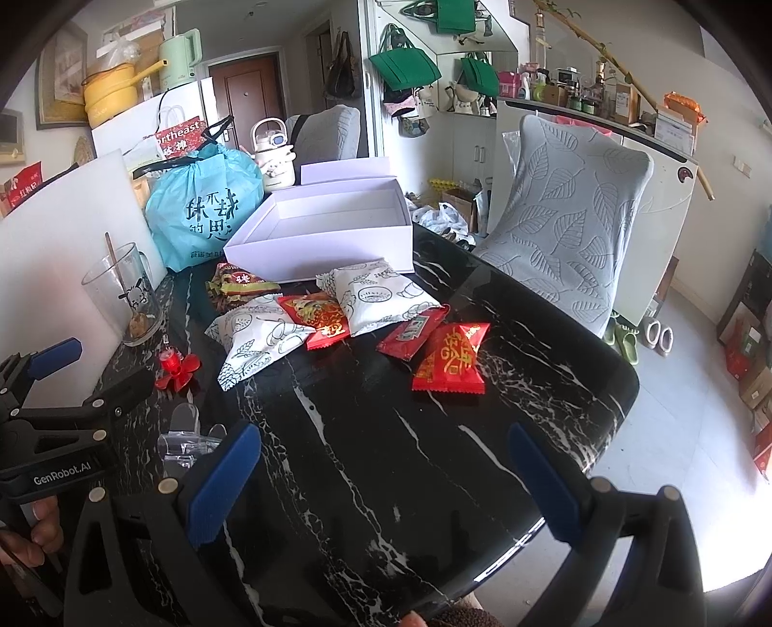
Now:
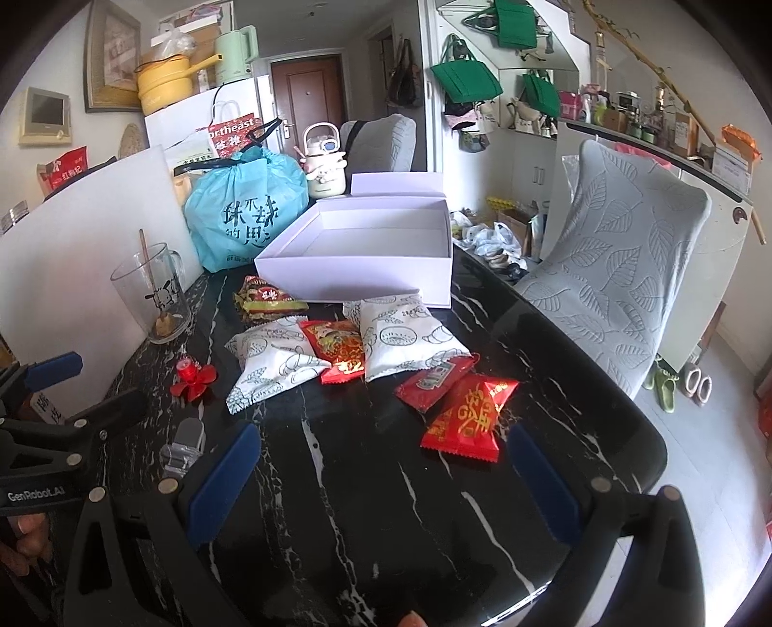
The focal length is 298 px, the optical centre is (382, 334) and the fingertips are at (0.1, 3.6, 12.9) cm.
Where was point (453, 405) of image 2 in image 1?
[435, 349]
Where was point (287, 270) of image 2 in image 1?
[257, 254]
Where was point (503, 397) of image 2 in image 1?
[478, 338]
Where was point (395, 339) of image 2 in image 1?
[373, 297]
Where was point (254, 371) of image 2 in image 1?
[243, 345]
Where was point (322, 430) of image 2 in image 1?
[315, 393]
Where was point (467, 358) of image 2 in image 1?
[439, 310]
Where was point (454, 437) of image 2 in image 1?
[441, 376]
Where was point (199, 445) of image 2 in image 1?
[195, 430]
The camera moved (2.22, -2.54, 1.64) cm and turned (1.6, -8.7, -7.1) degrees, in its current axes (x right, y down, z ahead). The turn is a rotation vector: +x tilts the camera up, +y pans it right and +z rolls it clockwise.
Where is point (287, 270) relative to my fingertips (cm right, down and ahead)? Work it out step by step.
Match in image 1: (257, 254)
Lens distortion: too large to triangulate
Depth ≈ 31.4 cm
Right of the camera ≈ -10.6 cm
Down from the camera ≈ -7.1 cm
Offset = (right, down, depth) - fingertips = (-10.6, -7.1, 31.4) - (0.1, 3.6, 12.9) = (-10.7, -10.7, 18.5) cm
Is that point where the fingertips would close? no
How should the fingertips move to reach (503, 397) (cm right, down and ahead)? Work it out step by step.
Match in image 1: (478, 338)
Lens distortion: too large to triangulate
Depth ≈ 20.7 cm
Right of the camera ≈ 9.1 cm
Down from the camera ≈ 4.8 cm
Offset = (right, down, depth) - fingertips = (9.1, 4.8, 20.7) - (0.1, 3.6, 12.9) = (9.0, 1.2, 7.8) cm
Is that point where the fingertips would close? no
